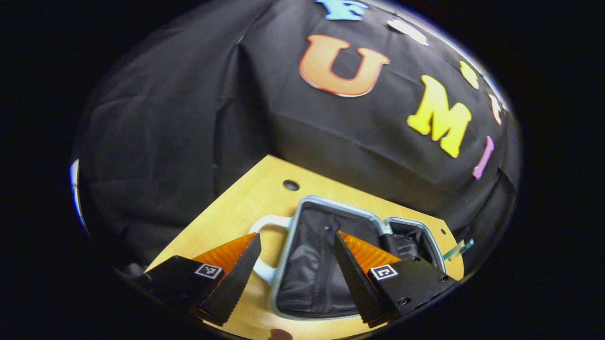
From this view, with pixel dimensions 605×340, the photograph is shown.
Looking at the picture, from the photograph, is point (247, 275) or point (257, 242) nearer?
point (247, 275)

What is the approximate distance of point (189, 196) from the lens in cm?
49.0

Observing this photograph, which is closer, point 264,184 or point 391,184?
point 264,184

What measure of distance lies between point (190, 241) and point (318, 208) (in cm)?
25.6

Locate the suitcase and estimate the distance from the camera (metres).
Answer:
(340, 206), 0.321 metres

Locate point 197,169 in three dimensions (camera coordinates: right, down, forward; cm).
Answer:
(-40.2, -1.6, 48.6)

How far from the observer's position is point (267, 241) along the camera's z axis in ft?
0.757

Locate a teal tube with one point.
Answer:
[457,249]

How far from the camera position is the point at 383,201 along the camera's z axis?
543 mm

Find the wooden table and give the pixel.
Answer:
[246, 208]

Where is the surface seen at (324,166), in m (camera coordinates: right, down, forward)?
(0.089, -0.025, 0.560)

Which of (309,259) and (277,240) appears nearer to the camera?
(309,259)

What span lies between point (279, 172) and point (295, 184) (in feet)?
0.254

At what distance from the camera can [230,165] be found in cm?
58.9

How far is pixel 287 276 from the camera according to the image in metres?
0.162

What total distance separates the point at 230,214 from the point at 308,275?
7.04 inches

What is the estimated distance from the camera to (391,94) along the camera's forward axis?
40.3 cm

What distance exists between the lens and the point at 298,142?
53.8cm

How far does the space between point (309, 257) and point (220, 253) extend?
0.535ft

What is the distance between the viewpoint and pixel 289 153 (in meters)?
0.564
